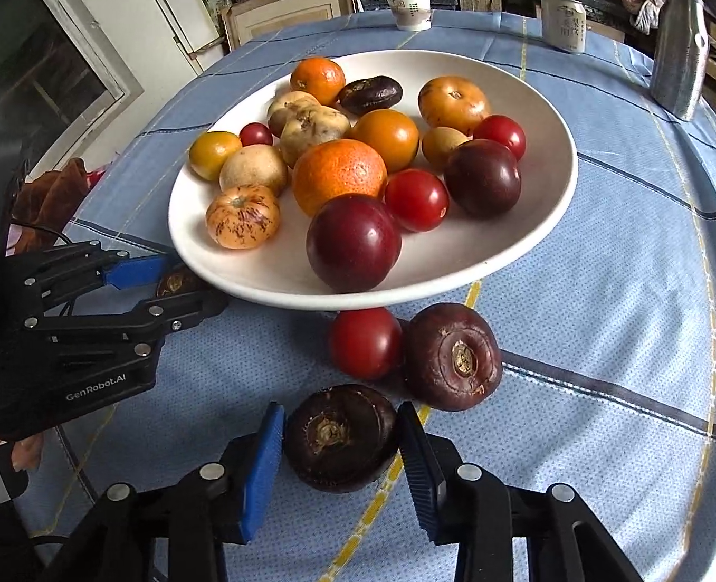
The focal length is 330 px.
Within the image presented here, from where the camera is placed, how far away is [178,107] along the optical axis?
386mm

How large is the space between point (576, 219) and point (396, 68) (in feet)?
0.642

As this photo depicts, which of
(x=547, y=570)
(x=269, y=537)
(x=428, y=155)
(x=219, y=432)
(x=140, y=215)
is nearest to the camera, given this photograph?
(x=547, y=570)

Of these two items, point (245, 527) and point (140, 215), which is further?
point (140, 215)

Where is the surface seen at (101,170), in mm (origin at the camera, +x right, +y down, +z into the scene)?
(-643, -335, 599)

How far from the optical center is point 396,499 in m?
0.106

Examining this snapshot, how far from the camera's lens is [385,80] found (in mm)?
212

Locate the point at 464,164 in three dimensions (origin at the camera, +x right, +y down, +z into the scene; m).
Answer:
(0.049, -0.059, 0.137)

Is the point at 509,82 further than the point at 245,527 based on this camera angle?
Yes

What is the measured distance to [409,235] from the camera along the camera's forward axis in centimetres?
16.1

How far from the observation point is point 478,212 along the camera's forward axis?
0.146 metres

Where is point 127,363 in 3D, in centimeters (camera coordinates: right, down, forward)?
(-8.5, 2.5, 9.7)

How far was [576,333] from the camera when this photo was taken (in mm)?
126

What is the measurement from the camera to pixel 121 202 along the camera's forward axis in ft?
0.950

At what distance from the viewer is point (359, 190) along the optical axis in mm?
143

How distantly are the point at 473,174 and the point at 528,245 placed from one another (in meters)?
0.043

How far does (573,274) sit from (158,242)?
28.7cm

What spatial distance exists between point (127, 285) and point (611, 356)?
265 mm

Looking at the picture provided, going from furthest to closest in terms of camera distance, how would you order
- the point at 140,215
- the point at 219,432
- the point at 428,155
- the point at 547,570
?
the point at 140,215
the point at 428,155
the point at 219,432
the point at 547,570

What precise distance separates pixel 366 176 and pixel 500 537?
14.1cm

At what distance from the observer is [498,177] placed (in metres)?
0.130

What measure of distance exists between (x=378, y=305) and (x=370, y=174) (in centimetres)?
6.6

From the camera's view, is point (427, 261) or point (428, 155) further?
point (428, 155)
